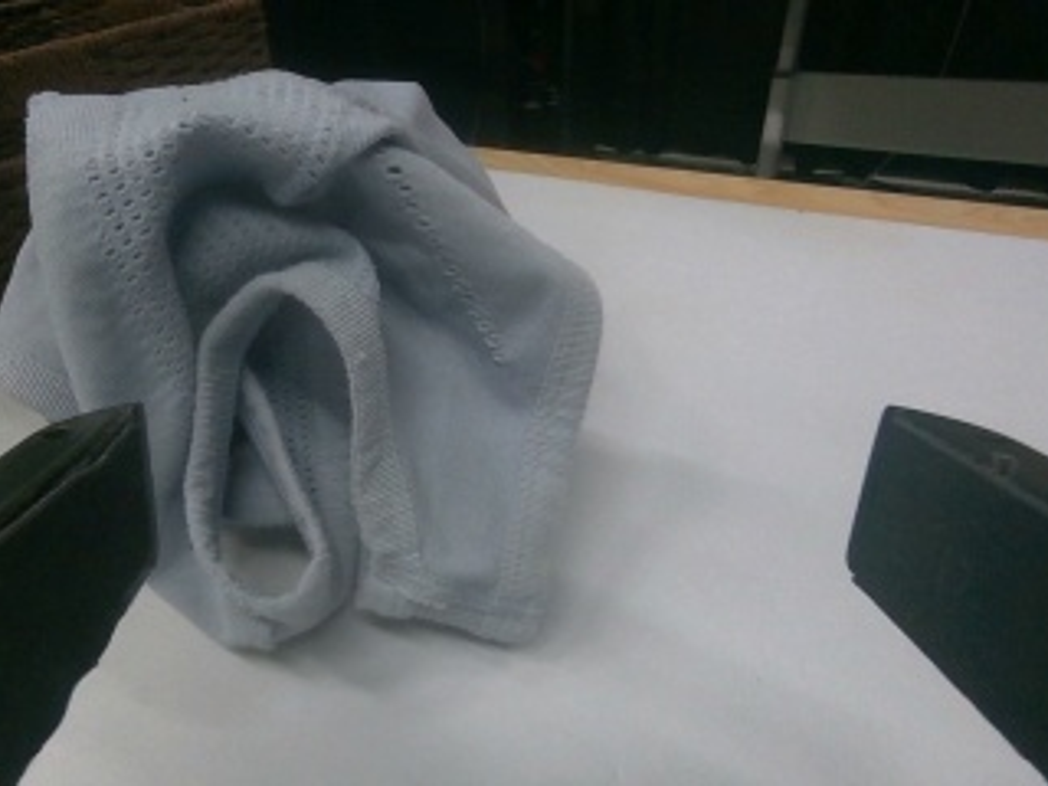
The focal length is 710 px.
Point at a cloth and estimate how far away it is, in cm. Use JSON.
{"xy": [342, 329], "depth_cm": 15.6}
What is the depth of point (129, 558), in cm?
8.3
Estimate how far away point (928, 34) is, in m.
1.496
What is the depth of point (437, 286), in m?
0.180
